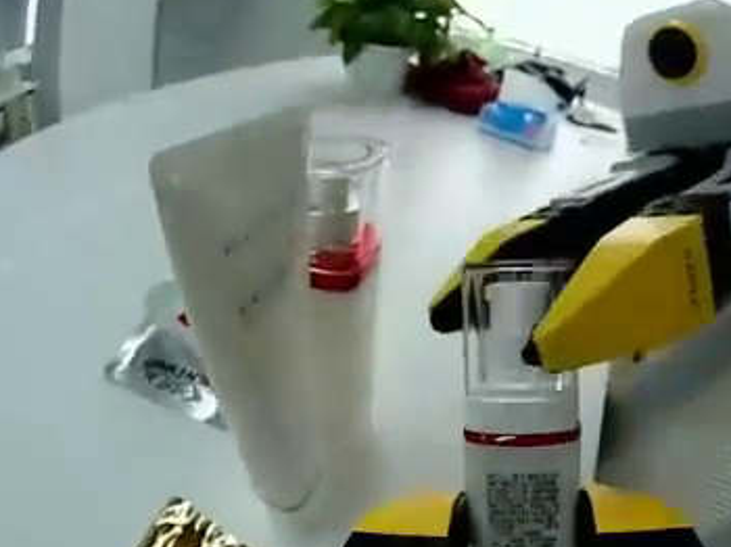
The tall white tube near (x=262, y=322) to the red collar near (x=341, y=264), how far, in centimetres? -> 4.7cm
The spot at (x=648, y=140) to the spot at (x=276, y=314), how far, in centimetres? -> 16.1cm
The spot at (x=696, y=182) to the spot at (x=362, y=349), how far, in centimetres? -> 15.7cm
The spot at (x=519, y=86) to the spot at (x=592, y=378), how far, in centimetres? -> 66.5cm
